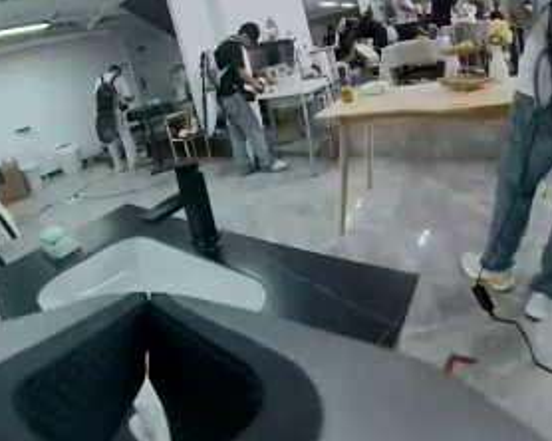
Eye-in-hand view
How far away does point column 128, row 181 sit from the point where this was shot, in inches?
Roughly 135.0in.
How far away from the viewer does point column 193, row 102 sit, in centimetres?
379.8cm, roughly.
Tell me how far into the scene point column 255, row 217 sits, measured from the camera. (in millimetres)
I'd estimate 2227mm.
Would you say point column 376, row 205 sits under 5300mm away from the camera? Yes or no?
Yes.
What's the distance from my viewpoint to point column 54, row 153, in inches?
160.4in.
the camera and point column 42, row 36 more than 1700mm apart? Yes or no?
Yes.
